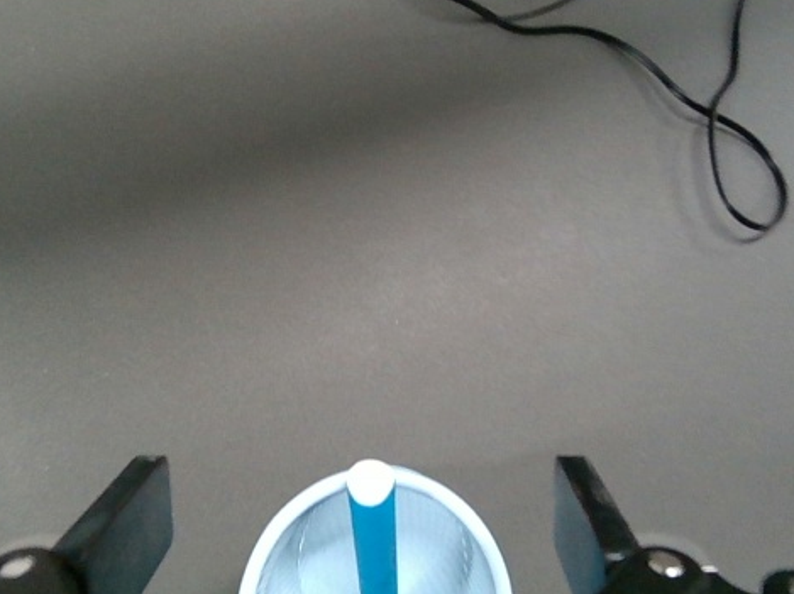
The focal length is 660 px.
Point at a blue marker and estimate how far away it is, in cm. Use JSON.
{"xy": [373, 561], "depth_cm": 21.6}
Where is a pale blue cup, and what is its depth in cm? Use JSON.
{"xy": [263, 584], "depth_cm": 21.3}
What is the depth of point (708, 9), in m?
0.406
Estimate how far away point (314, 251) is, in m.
0.351
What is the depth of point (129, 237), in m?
0.352
